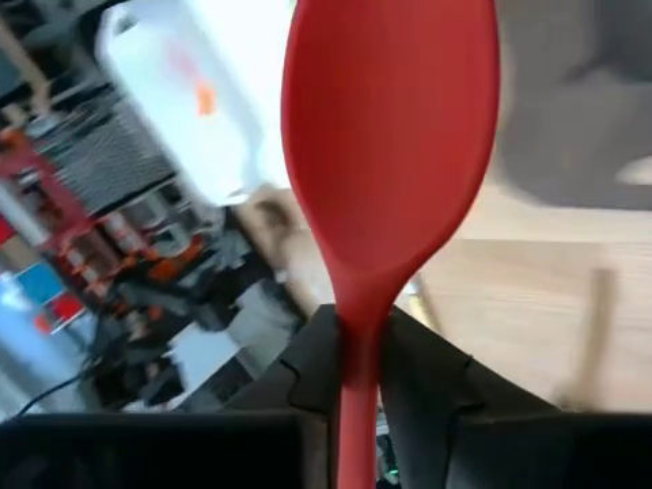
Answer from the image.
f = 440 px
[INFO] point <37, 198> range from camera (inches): 19.8
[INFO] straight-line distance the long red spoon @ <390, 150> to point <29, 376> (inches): 190.4
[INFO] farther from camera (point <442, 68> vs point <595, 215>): point <595, 215>
